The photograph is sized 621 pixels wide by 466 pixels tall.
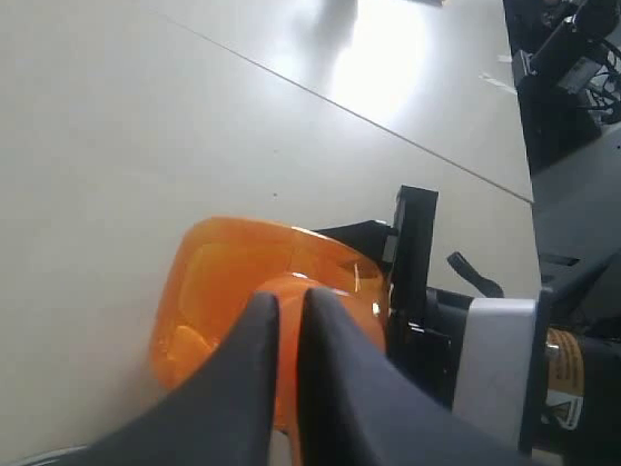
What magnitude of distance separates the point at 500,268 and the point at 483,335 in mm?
349

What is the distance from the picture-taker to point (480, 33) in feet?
3.295

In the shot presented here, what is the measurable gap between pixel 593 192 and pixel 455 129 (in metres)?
0.662

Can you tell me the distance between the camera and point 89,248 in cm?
41.2

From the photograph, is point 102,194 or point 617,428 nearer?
point 617,428

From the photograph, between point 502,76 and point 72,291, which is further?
point 502,76

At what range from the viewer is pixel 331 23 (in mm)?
807

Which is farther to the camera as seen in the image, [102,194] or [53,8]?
[53,8]

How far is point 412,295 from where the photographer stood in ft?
0.872

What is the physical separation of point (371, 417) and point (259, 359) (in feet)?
0.076

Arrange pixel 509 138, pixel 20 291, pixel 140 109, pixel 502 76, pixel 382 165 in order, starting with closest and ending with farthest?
1. pixel 20 291
2. pixel 140 109
3. pixel 382 165
4. pixel 509 138
5. pixel 502 76

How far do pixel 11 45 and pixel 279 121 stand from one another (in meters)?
0.273

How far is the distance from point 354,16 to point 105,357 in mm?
681

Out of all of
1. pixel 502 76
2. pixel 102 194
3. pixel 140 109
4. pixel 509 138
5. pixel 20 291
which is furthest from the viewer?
pixel 502 76

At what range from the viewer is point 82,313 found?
0.378 meters

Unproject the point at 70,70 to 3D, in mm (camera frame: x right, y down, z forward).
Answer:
(-235, -159, 529)

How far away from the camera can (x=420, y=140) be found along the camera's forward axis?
687 millimetres

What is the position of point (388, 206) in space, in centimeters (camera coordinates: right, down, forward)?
(8.3, -2.8, 57.9)

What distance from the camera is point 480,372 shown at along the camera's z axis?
0.823 ft

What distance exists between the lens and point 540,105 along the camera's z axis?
47.09 inches

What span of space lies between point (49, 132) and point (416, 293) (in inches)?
14.26

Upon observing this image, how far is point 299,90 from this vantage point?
661 millimetres

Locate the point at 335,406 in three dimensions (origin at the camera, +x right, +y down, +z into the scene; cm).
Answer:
(0.3, 2.4, 7.7)
